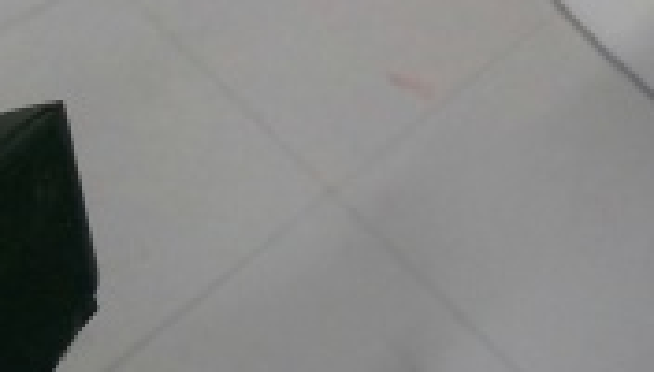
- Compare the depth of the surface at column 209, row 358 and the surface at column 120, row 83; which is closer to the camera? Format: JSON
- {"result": "surface at column 209, row 358"}
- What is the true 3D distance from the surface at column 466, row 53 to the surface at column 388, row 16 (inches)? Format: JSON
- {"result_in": 1.0}
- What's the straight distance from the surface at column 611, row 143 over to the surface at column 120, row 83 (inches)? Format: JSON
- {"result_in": 5.3}
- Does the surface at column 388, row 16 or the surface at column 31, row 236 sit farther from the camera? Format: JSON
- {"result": "surface at column 388, row 16"}
